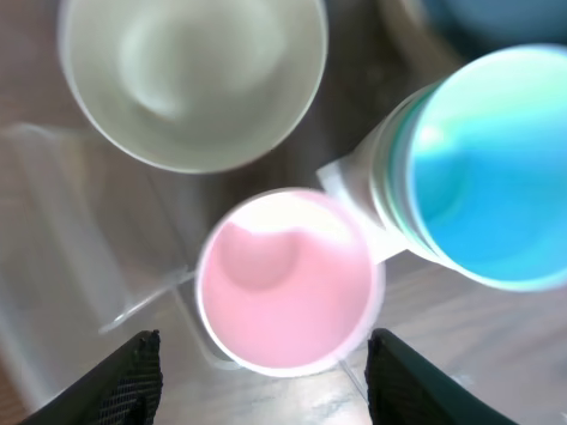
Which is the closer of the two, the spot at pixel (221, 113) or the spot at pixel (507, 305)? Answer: spot at pixel (221, 113)
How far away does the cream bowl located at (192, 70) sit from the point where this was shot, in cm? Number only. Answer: 21.9
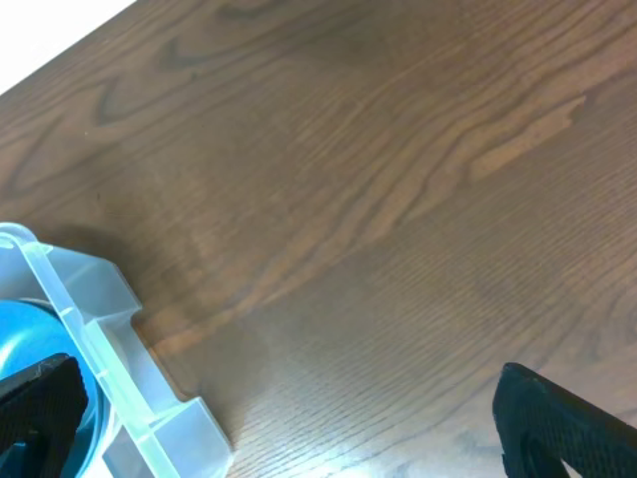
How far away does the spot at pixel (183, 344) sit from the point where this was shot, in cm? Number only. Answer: 41.4
